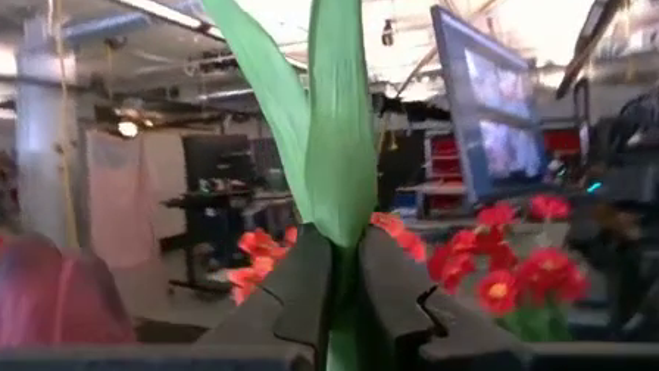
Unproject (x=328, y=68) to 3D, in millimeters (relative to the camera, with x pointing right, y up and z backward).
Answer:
(0, 25, -100)

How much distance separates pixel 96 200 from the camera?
17.289 feet

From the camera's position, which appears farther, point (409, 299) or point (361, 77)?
point (361, 77)

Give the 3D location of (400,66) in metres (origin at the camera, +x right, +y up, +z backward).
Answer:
(0.693, 1.173, -4.727)

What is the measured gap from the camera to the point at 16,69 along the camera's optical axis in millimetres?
4646

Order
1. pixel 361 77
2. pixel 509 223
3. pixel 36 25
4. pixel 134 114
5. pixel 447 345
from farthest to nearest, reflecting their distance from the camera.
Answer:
pixel 134 114, pixel 36 25, pixel 509 223, pixel 361 77, pixel 447 345

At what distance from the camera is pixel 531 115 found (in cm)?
145.4

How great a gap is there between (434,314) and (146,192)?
5.724 metres

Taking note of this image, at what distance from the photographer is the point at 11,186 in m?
4.836

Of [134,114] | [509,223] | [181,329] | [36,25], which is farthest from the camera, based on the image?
[134,114]

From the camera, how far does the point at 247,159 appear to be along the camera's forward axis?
4617mm

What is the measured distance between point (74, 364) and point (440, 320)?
0.047 m

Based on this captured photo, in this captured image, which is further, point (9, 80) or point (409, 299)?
point (9, 80)

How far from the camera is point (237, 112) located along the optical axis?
5410 mm

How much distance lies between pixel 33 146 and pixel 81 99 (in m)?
0.731

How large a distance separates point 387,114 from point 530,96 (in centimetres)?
55.9

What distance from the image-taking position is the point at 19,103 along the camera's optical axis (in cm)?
478.4

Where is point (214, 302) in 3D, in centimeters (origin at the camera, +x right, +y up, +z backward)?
(-104.2, -104.5, -424.4)

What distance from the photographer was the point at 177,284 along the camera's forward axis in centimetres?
474.3

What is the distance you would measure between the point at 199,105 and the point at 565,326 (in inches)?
209.00

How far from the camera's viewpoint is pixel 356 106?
10.0 centimetres

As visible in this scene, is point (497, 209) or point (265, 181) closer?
point (497, 209)

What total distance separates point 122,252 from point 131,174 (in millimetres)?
901
